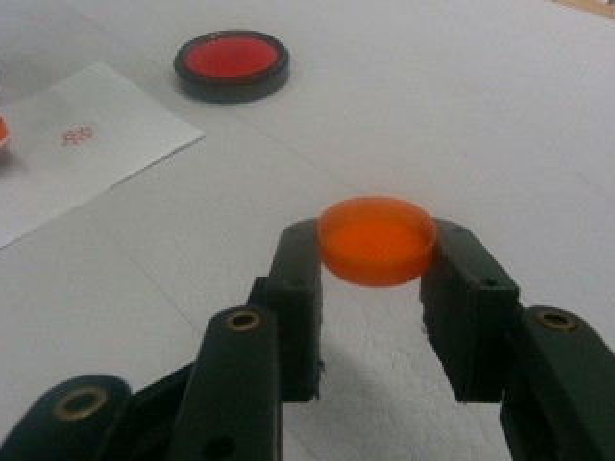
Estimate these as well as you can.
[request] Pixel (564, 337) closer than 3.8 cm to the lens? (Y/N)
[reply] N
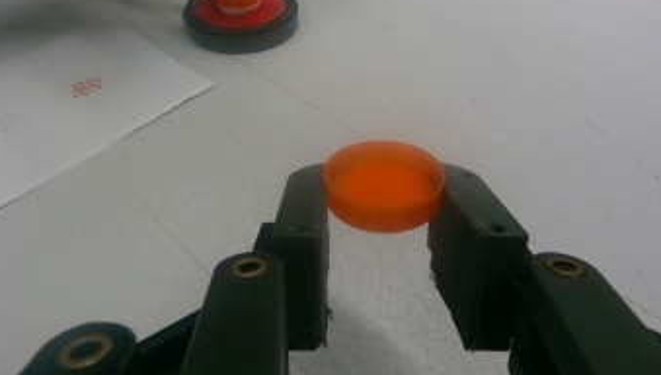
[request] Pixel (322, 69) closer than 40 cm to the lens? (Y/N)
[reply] Y
